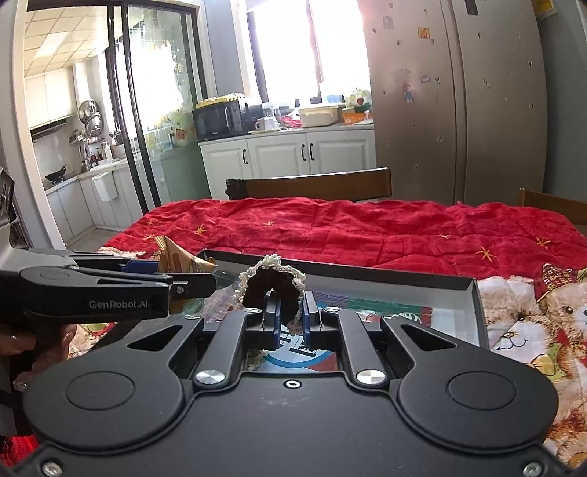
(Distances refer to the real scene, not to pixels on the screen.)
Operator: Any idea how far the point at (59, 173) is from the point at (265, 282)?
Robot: 4.01 m
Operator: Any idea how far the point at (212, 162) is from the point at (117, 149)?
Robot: 1.99 m
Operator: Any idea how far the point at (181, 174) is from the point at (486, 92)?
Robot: 2.10 m
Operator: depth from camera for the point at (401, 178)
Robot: 1.21 m
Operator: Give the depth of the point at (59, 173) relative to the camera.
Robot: 2.59 m
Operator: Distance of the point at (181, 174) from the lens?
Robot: 2.03 m
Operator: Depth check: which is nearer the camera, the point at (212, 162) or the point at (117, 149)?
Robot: the point at (212, 162)
